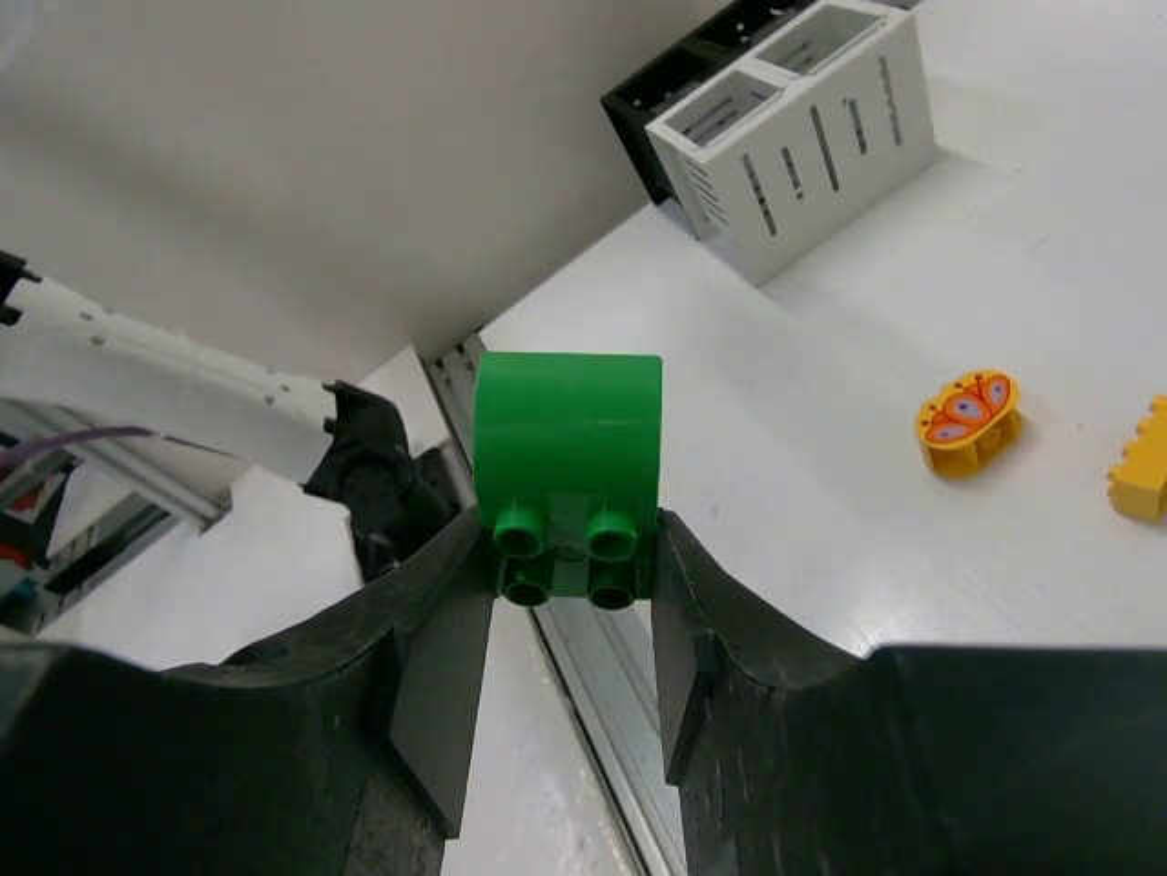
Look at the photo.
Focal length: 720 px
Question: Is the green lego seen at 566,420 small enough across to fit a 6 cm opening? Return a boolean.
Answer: True

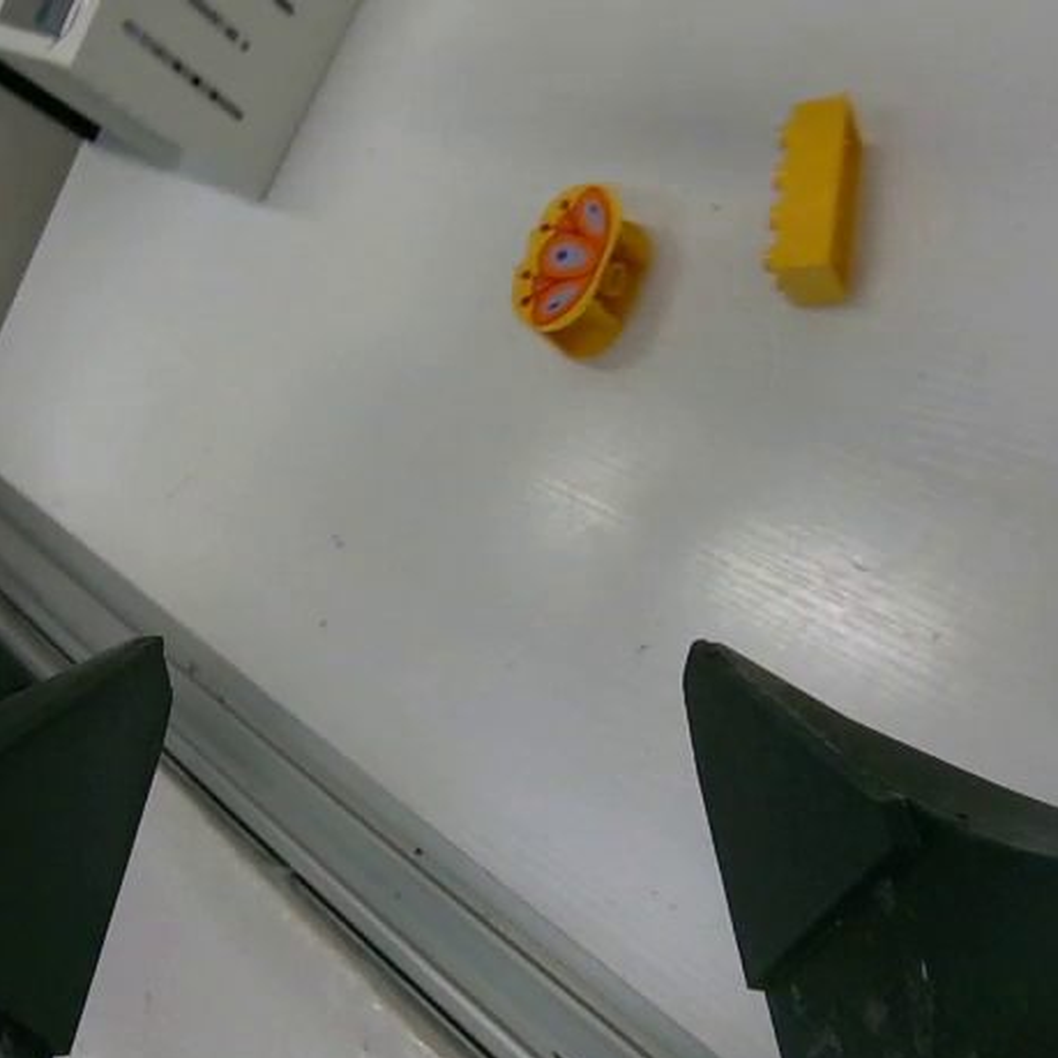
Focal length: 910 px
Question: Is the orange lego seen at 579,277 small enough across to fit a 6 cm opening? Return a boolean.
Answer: True

